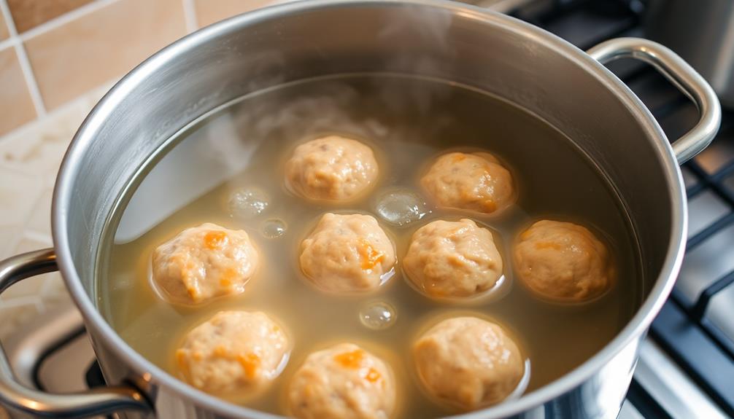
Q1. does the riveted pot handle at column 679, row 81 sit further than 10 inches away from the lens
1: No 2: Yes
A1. 2

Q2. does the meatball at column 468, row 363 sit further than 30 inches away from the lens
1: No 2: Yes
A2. 1

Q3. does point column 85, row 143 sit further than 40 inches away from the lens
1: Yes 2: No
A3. 2

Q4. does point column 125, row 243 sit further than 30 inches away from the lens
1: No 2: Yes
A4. 1

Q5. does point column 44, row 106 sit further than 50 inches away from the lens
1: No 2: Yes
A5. 1

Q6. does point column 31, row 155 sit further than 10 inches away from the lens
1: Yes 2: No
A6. 1

